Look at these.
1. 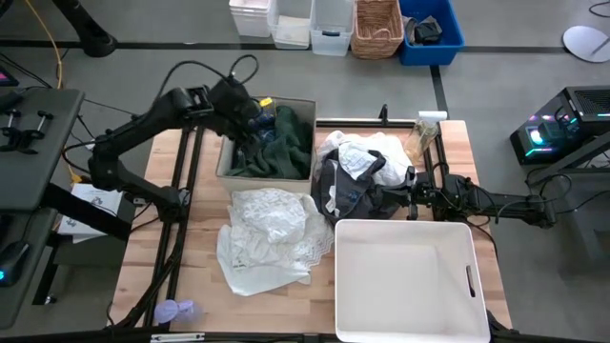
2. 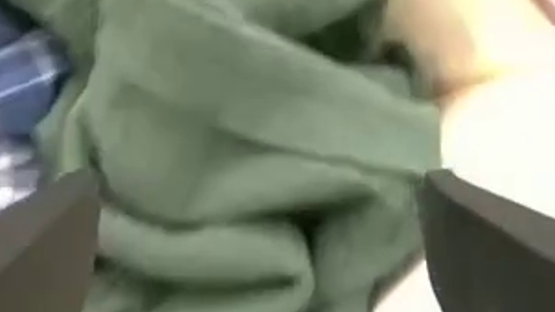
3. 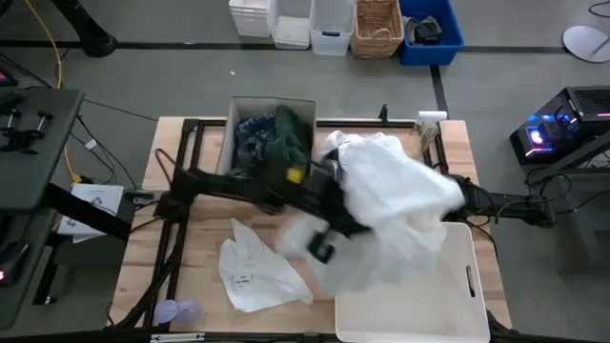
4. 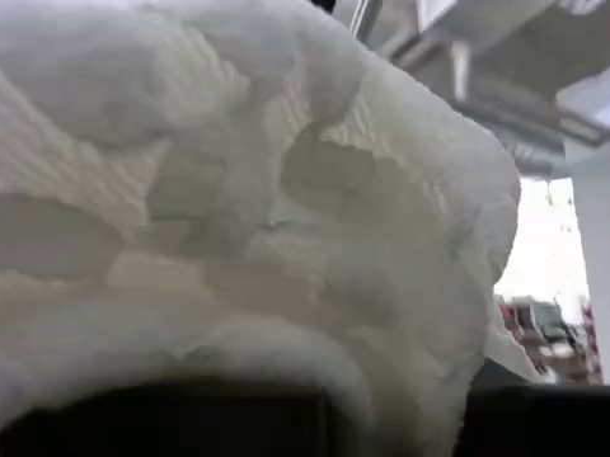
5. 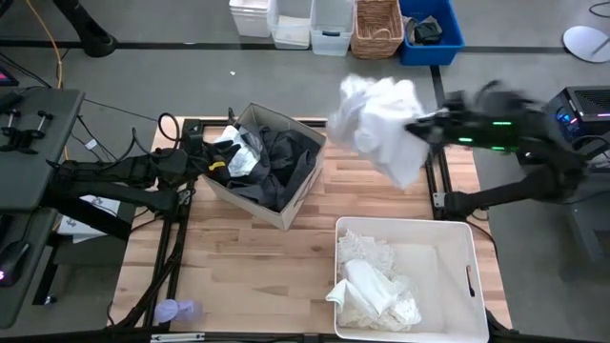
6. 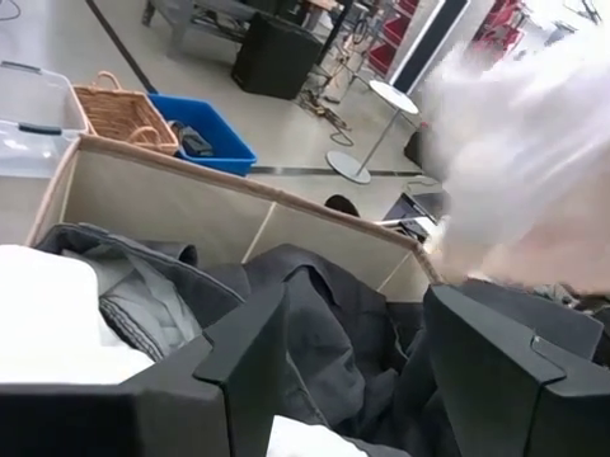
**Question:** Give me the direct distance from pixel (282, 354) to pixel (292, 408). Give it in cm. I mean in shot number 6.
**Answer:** Approximately 15.3 centimeters.

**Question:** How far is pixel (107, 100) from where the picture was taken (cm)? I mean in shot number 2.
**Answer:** I'd estimate 19.3 centimeters.

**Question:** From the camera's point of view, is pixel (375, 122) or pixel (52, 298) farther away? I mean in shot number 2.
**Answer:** Pixel (375, 122), I'd say.

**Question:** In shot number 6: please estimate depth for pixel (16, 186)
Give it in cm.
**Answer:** Maybe 171.0 centimeters.

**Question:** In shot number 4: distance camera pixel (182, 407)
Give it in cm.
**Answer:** Roughly 3.5 centimeters.

